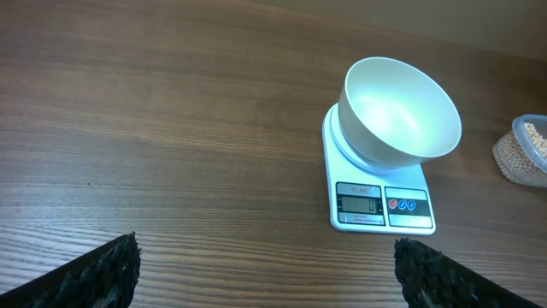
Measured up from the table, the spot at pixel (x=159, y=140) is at 0 mm.
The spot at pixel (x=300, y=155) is 0 mm above the table.
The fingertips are 238 mm off the table.
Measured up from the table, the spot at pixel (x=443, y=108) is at 92 mm.
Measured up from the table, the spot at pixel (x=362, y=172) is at 23 mm.
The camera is 335 mm above the table.
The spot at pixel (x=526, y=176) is 30 mm above the table.
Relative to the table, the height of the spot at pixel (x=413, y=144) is 46 mm.
